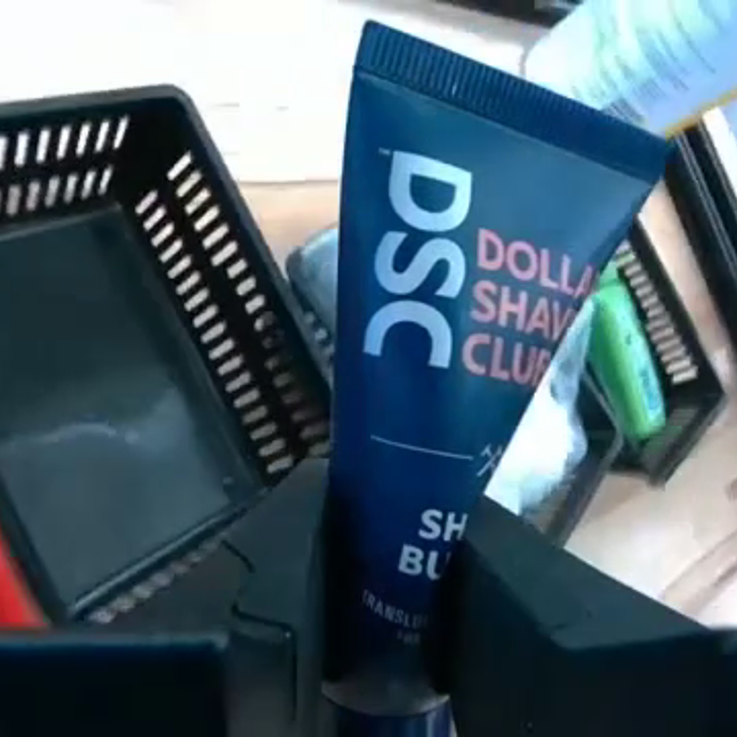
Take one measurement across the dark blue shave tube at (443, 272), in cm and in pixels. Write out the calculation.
Physical span ≈ 5.7 cm
Opposite edges: (327, 564), (520, 81)
Span in the image = √((520 - 327)² + (564 - 81)²) = 520 px
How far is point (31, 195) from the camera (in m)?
0.219
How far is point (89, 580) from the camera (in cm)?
21.2
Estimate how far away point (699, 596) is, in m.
0.402
